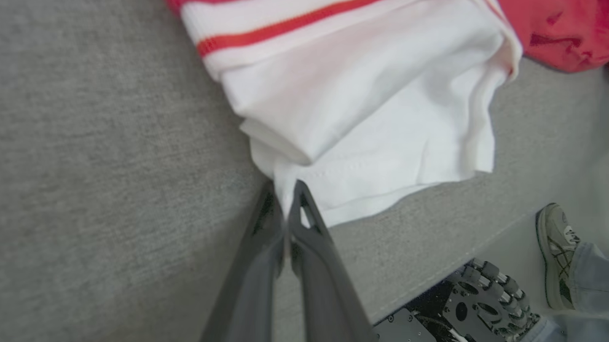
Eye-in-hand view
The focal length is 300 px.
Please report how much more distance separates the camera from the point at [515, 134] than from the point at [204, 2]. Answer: 10.8 cm
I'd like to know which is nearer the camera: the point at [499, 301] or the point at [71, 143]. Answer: the point at [71, 143]
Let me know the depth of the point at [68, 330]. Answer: 6.9 cm
